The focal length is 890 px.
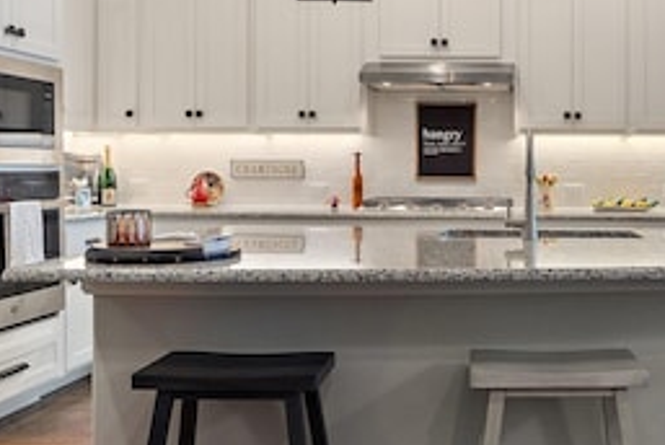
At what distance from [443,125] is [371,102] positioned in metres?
0.47

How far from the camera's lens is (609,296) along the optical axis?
8.00 feet

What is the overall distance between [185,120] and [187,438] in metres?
3.22

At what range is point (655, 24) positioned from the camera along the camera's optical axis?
4.86 metres

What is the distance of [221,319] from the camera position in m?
2.57

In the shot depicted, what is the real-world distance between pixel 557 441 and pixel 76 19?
153 inches

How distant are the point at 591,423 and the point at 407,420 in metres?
0.52

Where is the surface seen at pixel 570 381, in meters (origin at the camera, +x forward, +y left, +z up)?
(2.07, -0.57, -0.38)

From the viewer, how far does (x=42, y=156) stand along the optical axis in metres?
4.33

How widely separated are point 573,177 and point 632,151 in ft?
1.31

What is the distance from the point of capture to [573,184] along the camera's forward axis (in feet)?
17.4

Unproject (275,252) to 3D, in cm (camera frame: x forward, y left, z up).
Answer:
(261, 15, -8)

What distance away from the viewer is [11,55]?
4.10 metres

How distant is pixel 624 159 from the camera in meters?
5.24

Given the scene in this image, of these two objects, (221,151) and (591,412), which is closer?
(591,412)

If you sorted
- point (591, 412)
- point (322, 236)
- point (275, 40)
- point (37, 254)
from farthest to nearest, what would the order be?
point (275, 40)
point (37, 254)
point (322, 236)
point (591, 412)

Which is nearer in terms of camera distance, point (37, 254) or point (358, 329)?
point (358, 329)

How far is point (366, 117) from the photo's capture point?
17.3ft

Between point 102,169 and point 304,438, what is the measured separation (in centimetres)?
387

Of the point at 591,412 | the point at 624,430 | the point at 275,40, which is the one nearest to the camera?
the point at 624,430

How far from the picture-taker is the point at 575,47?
195 inches

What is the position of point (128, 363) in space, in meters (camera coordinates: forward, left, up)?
(2.58, 0.54, -0.38)

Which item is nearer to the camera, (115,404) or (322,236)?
(115,404)
